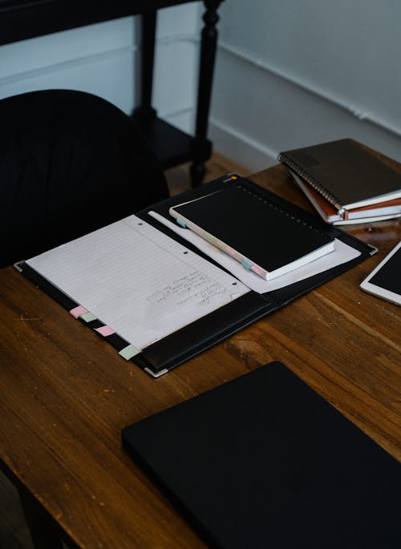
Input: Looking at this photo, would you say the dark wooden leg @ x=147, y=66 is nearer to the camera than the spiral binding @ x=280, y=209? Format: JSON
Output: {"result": false}
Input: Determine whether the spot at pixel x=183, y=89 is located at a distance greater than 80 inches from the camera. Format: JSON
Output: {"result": true}
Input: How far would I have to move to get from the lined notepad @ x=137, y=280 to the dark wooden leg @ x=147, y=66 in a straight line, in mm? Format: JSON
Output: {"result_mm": 1475}
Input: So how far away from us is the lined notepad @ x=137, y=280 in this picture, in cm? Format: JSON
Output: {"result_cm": 160.9}
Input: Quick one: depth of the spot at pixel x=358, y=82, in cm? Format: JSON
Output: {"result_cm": 275.1}
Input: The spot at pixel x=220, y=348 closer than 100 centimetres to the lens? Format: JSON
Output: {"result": false}
